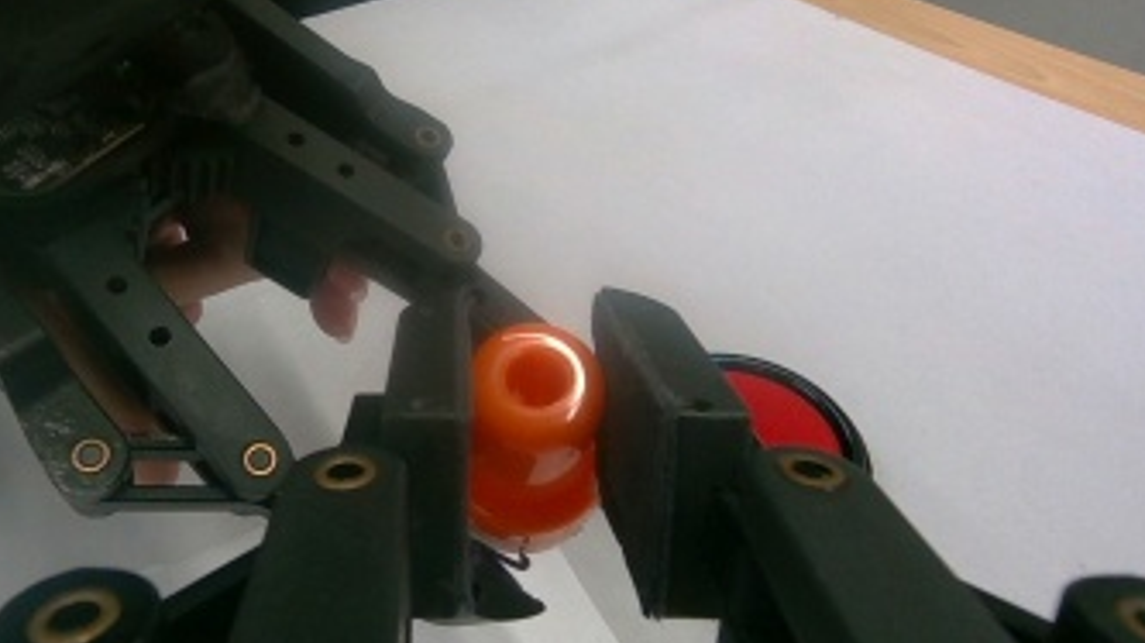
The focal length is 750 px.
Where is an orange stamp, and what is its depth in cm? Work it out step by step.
Position in the image: (531, 424)
Edge pixels: (532, 552), (540, 325)
Size in the image = sqrt((540 - 532)^2 + (552 - 325)^2) = 227 px
True size: about 3.0 cm
Distance = focal length * true size / size in the image = 750 * 3.0 / 227 = 9.9 cm
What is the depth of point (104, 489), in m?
0.101
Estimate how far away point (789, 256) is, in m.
0.280
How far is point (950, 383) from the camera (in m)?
0.231
